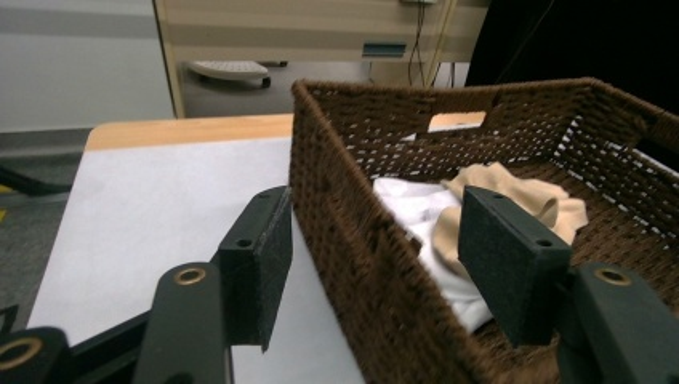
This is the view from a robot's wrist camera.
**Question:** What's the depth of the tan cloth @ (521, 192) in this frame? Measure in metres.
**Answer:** 0.340 metres

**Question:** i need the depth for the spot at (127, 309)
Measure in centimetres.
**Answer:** 24.9 centimetres

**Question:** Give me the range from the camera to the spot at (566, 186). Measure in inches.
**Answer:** 17.2 inches

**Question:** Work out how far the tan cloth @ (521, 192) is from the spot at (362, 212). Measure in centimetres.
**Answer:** 21.9 centimetres

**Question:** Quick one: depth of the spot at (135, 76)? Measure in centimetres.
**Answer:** 128.8 centimetres

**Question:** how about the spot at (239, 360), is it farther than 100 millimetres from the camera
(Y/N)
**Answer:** Y

